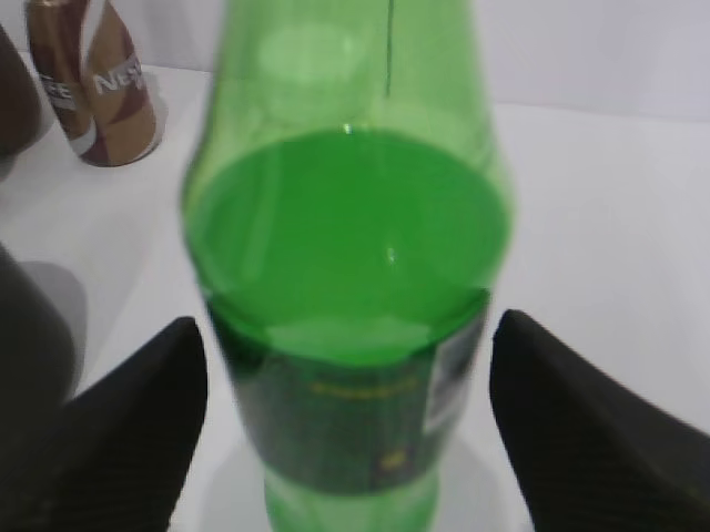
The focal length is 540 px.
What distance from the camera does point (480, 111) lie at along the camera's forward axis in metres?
0.370

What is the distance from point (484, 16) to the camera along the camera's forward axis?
1.152 ft

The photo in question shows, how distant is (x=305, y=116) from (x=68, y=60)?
138mm

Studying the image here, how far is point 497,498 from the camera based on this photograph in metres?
0.203

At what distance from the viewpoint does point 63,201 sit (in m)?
0.318

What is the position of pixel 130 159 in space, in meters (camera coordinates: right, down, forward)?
(-0.140, -0.054, 0.338)

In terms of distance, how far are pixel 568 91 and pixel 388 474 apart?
328 millimetres

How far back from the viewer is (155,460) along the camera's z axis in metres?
0.094

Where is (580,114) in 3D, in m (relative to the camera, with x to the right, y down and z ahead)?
(0.151, -0.089, 0.370)

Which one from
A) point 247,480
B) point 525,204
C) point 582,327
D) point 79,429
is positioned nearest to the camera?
point 79,429

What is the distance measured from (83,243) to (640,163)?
325mm

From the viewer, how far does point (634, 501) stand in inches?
2.62

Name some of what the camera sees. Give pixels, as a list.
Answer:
- tall translucent green plastic bottle (350, 267)

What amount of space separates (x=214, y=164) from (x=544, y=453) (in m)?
0.282

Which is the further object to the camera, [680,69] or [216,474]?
[680,69]

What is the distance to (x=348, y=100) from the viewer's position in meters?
0.369

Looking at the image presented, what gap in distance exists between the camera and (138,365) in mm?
96

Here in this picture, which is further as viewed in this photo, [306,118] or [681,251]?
[306,118]
